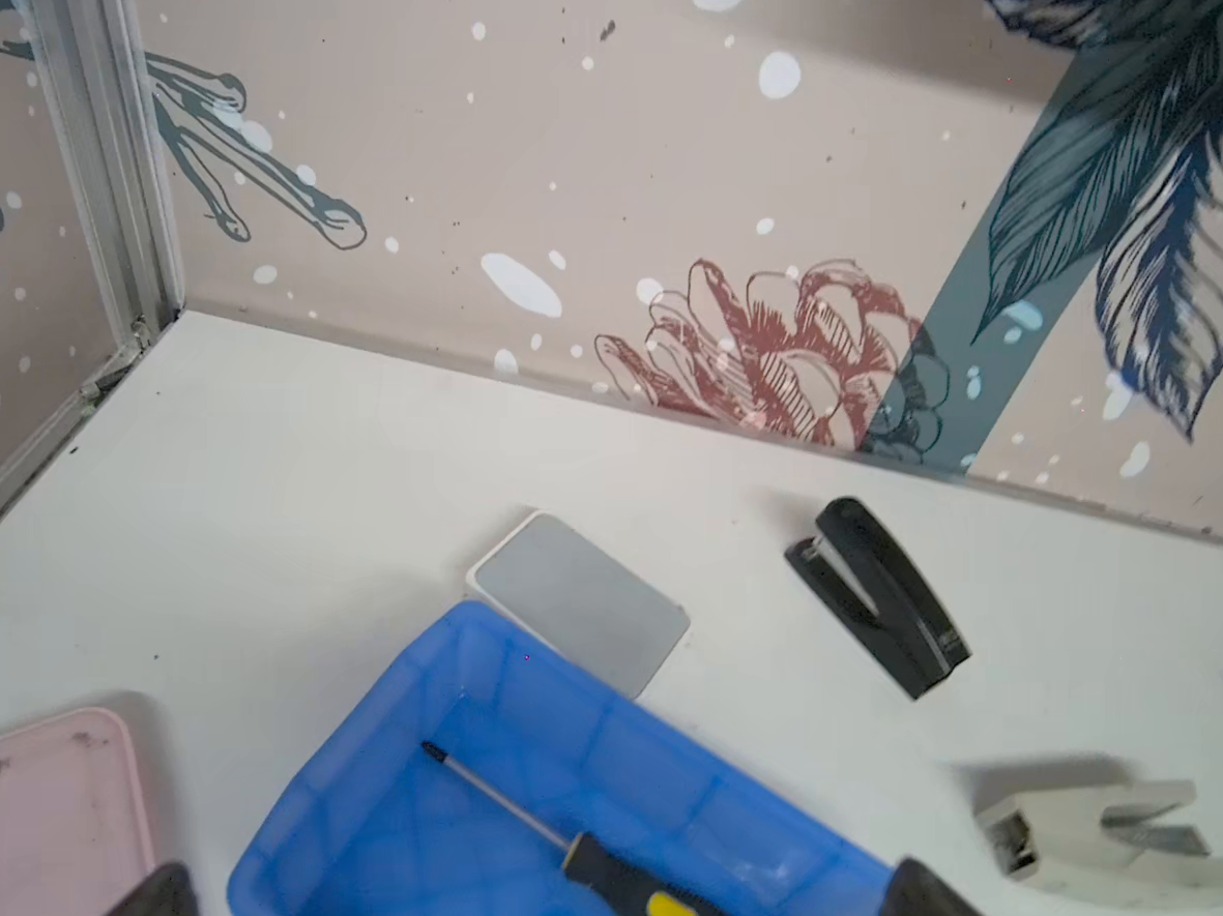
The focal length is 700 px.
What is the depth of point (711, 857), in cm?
28.4
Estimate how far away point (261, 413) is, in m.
0.43
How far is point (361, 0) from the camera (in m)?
0.40
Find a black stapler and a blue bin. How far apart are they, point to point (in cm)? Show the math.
Black stapler: pixel (852, 562), depth ≈ 38.3 cm
Blue bin: pixel (397, 885), depth ≈ 26.8 cm
Offset in the image plane ≈ 25.2 cm
Depth offset = 38.3 - 26.8 = 11.5 cm
Distance = sqrt(offset in the image plane^2 + depth offset^2) = sqrt(25.2^2 + 11.5^2) = 27.7 cm
